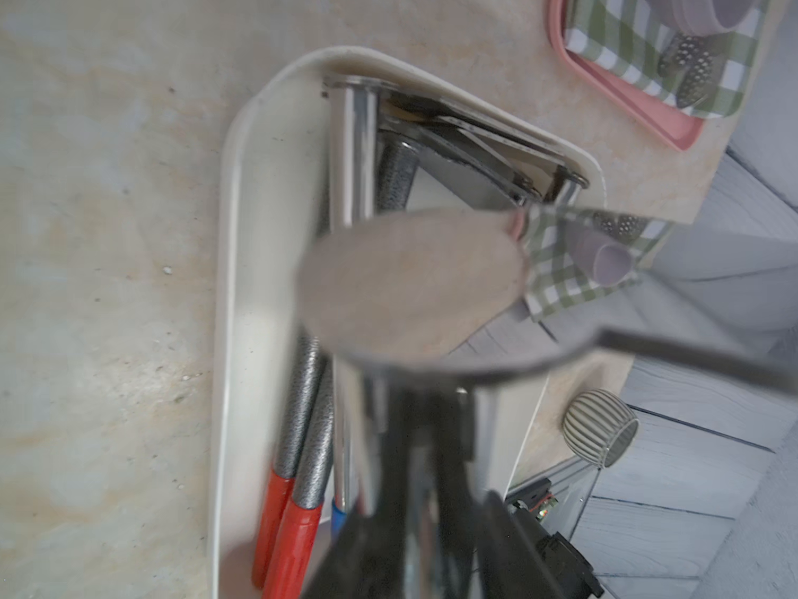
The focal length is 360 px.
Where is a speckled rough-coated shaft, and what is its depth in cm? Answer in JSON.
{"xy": [316, 458], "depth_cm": 23.5}
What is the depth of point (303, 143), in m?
0.204
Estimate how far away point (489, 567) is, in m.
0.070
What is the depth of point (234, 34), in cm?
17.2
